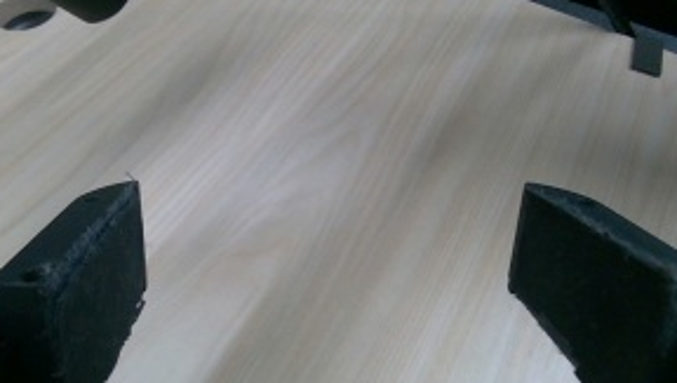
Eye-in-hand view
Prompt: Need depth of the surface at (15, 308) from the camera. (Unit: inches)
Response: 2.3

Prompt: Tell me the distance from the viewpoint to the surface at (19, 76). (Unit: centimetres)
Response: 33.6

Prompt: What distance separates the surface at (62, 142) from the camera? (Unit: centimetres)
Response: 30.9

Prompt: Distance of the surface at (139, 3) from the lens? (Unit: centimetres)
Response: 39.3

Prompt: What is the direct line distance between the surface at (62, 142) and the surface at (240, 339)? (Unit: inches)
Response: 6.9

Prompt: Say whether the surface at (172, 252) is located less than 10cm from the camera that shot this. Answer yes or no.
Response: no

